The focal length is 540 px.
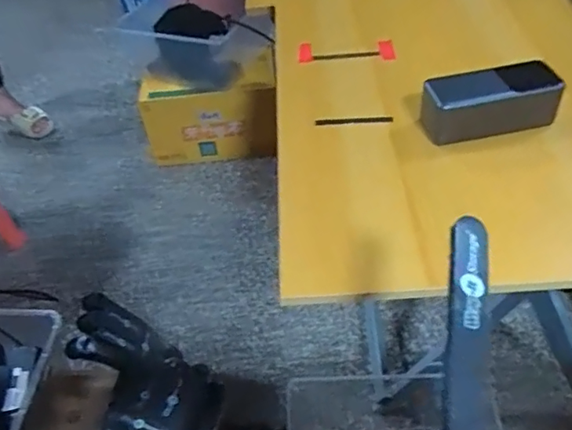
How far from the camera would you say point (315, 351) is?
3.358 feet

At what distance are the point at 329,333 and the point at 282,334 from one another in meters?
0.090

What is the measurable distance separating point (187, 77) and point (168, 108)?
15.8 centimetres

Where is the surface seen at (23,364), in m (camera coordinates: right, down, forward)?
(-0.389, 0.221, 0.794)

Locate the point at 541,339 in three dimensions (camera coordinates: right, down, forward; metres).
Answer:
(0.488, 0.238, 1.029)

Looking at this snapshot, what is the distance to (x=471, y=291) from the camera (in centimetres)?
28.1

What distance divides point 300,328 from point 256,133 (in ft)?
2.116

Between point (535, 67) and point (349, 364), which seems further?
point (349, 364)

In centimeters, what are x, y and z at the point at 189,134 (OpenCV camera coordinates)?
(-25.3, -21.1, 142.4)

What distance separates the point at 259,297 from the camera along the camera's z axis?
1121mm

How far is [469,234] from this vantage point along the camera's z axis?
0.300 m

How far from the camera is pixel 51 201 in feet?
4.963

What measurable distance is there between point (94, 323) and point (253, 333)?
1.089 ft

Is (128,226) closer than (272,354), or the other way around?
(272,354)

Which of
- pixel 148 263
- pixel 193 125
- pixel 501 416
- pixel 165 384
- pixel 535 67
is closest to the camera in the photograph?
pixel 535 67

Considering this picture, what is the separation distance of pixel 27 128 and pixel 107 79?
33.1 cm

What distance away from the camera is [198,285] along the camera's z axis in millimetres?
1170

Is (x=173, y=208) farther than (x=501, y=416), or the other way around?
(x=173, y=208)

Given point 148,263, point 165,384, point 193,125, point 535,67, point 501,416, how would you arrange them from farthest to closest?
point 193,125, point 148,263, point 501,416, point 165,384, point 535,67

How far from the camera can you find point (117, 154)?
1.644m

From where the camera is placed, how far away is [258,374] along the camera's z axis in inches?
39.40

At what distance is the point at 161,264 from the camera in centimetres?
123.3

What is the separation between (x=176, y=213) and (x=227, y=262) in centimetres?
23.5
